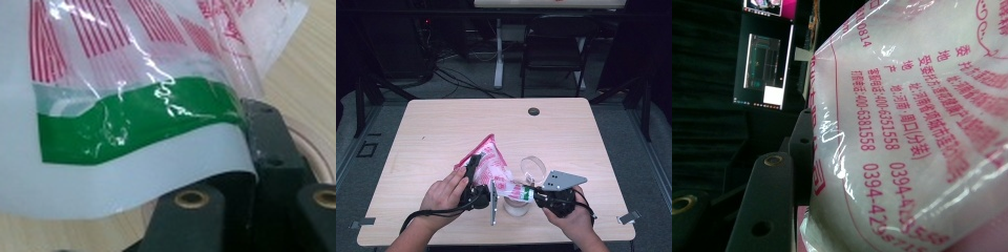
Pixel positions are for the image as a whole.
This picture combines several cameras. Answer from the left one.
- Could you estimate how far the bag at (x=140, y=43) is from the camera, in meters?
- Approx. 0.092 meters.
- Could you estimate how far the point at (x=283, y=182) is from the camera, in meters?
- Approx. 0.086 meters.
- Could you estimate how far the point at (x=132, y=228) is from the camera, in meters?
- Approx. 0.248 meters.
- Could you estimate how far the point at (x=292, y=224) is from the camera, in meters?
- Approx. 0.080 meters.
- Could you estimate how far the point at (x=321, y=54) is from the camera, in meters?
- Approx. 0.334 meters.
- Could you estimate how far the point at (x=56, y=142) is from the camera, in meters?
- Approx. 0.085 meters.
